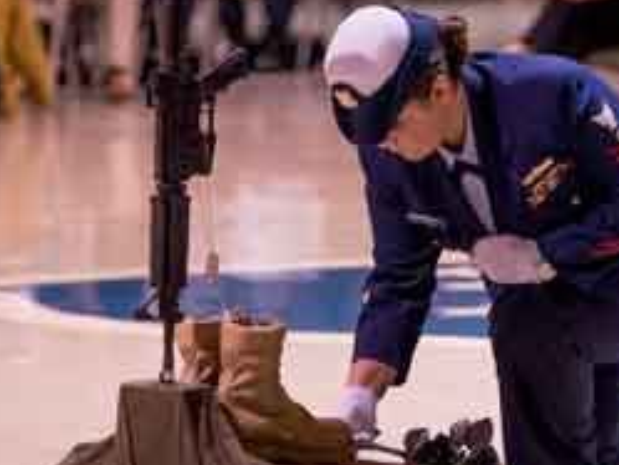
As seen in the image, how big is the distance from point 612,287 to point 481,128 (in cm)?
39

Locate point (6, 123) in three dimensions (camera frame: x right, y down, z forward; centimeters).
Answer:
(-146, -53, 1580)

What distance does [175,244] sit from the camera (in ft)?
18.4

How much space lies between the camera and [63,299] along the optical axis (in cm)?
944

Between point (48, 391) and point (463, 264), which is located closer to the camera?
point (48, 391)

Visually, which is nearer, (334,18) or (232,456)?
(232,456)

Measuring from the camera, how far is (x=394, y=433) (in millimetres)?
7035

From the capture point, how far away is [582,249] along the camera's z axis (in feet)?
19.1

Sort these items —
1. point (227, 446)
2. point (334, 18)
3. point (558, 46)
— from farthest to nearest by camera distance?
point (334, 18) → point (558, 46) → point (227, 446)

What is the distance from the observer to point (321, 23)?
20769mm

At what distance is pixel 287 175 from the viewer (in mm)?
13053

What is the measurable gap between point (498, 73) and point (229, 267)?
14.4 feet

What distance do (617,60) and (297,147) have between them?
1.43m

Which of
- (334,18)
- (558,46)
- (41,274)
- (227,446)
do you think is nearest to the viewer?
(227,446)

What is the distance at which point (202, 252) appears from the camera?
400 inches

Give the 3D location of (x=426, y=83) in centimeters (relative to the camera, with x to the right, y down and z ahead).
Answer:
(20, -25, 557)

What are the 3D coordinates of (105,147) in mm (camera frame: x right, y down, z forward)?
(-890, -369, 14366)

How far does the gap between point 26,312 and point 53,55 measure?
8.05 meters

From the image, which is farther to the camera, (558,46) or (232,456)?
(558,46)

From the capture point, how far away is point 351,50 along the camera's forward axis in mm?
5450

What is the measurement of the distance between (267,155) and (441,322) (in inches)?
201

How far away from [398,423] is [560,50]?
6.16 m

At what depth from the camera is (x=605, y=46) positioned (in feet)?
43.4
